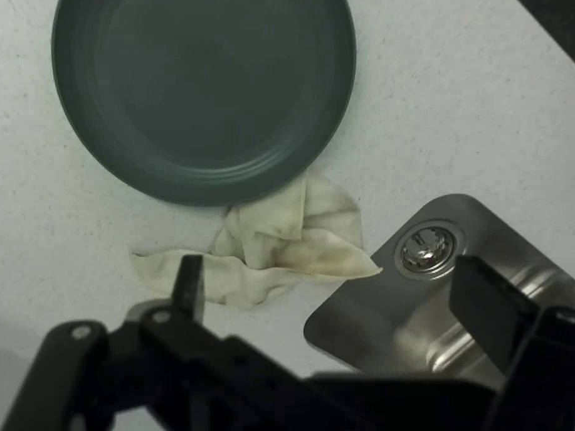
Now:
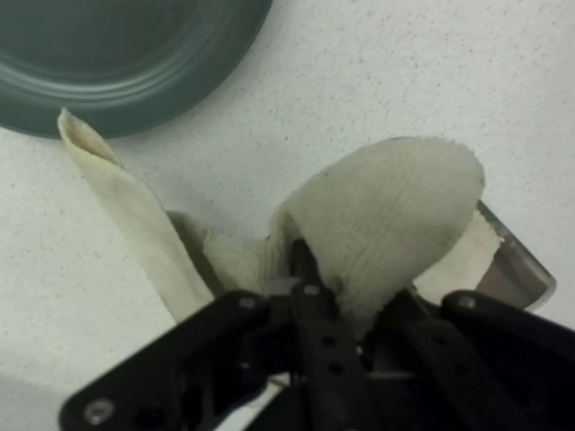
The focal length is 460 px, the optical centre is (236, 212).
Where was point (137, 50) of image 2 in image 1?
[252, 143]
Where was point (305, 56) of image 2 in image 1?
[371, 139]
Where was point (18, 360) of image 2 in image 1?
hidden
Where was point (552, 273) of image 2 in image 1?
out of view
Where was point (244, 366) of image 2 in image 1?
on the gripper
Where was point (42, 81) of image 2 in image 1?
[188, 168]
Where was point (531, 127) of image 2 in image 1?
[563, 181]
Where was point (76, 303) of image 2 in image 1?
hidden
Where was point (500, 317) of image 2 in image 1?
on the gripper
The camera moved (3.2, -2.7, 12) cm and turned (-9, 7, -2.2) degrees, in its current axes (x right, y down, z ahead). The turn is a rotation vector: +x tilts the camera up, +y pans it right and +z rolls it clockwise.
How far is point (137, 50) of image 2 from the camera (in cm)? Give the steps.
Match in image 1: (252, 143)
Lens distortion: small
Without the rotation = (252, 143) rotated by (9, -7, 2.2) degrees = (199, 66)
Shift in x = 199 - 137 = 62 px
Pixels from centre = 199 - 236 = -37 px
Depth = (focal length * move right - pixels from centre * move ahead) / shift = (460 * 3.2 - (-37) * 12) / 62 = (1472 - (-444)) / 62 = 1916 / 62 = 30.9 cm
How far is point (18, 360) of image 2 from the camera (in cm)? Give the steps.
Match in image 1: hidden, so can't triangulate
Depth ≈ 48.7 cm
